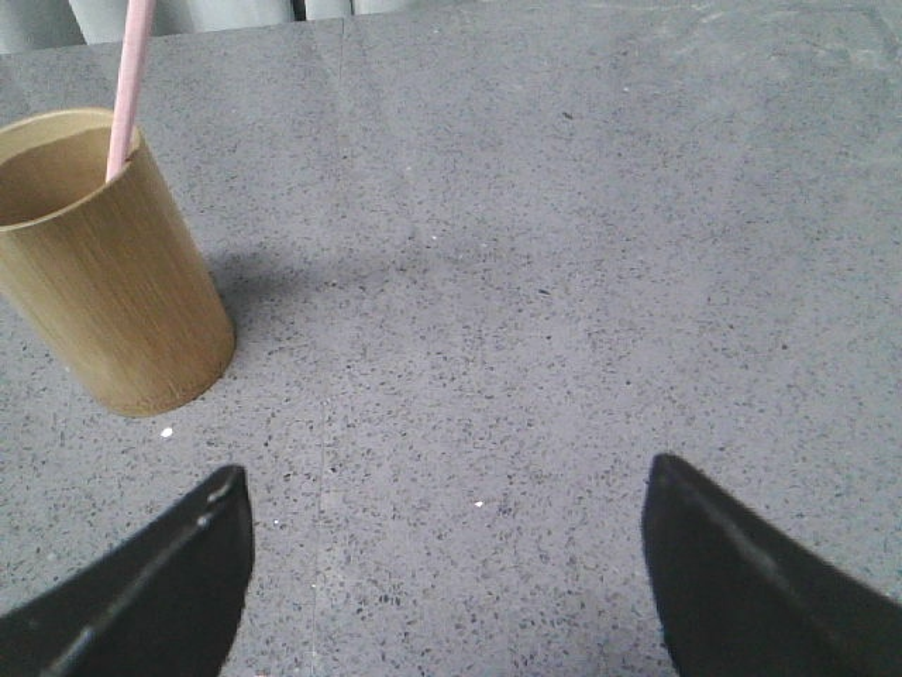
The lateral move that lines the hand up with the bamboo holder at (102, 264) is 6 inches to the left.
The approach-axis offset between the TCP and the bamboo holder is 7 inches.
